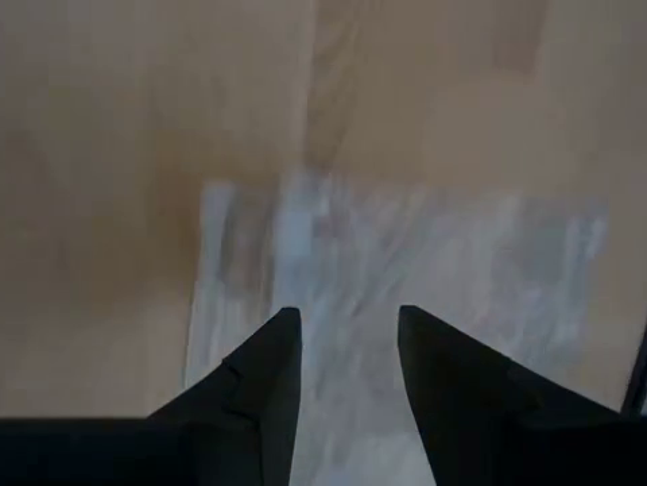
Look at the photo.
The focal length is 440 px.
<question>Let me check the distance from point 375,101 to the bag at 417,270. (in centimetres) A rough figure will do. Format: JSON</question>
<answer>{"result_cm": 6}</answer>
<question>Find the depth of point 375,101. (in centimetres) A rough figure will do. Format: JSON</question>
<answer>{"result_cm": 13}</answer>
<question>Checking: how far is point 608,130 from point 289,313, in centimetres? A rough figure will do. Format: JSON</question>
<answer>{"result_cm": 16}</answer>
